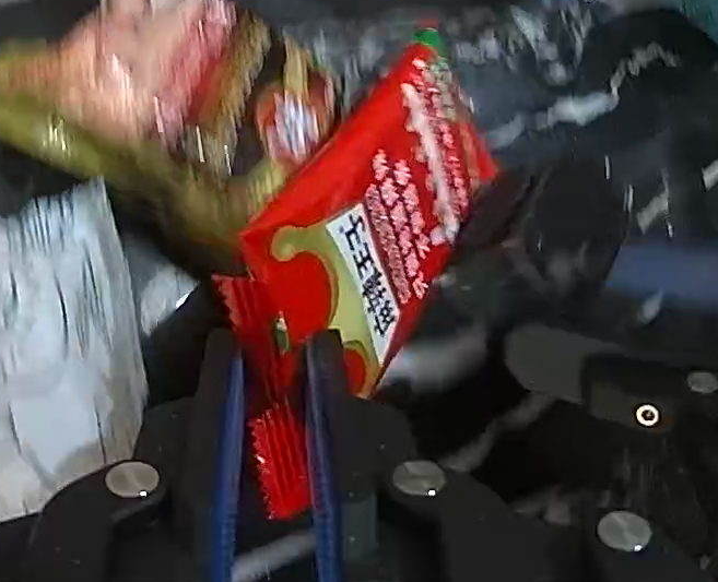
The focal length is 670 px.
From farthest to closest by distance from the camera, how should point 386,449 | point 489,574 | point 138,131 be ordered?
point 138,131
point 386,449
point 489,574

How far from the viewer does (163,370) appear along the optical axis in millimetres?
182

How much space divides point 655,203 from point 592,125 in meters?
0.04

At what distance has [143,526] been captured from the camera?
3.04 inches

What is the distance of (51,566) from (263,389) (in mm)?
74

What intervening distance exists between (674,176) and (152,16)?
0.23 metres

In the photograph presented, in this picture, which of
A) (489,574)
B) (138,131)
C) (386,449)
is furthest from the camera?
(138,131)

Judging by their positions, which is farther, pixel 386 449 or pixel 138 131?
pixel 138 131

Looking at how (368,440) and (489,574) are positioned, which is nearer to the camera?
(489,574)

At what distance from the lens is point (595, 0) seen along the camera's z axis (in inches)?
10.90

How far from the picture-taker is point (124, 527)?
0.245 ft

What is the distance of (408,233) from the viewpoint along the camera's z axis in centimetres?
16.1

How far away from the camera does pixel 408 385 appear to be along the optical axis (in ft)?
0.71

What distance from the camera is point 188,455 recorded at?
0.294 ft

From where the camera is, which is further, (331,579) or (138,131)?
(138,131)

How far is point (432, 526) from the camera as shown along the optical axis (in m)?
0.08

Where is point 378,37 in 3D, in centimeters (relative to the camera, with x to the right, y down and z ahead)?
(0.8, -9.0, 23.0)

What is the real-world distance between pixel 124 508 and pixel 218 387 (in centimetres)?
3.2

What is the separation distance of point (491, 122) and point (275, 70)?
0.11m

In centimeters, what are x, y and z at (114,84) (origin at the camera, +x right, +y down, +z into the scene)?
(-5.8, -4.8, 14.6)

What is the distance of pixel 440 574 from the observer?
7.1 cm

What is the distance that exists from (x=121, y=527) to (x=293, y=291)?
7.2 cm

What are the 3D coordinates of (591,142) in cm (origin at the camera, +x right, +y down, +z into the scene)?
(9.8, -5.8, 26.3)
